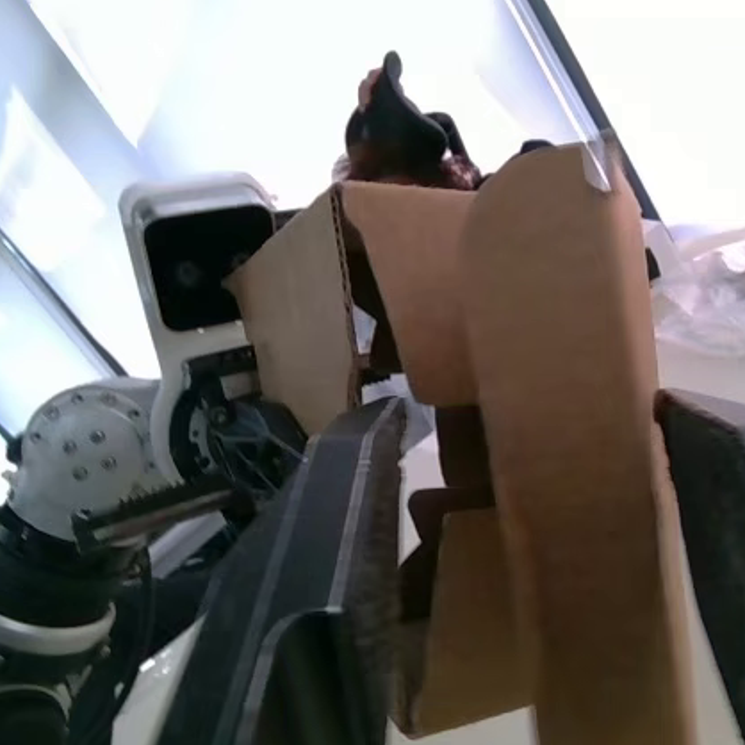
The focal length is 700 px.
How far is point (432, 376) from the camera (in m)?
0.105
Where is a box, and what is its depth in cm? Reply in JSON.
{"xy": [505, 294], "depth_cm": 9.3}
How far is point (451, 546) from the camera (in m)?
0.107
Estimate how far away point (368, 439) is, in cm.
8.0
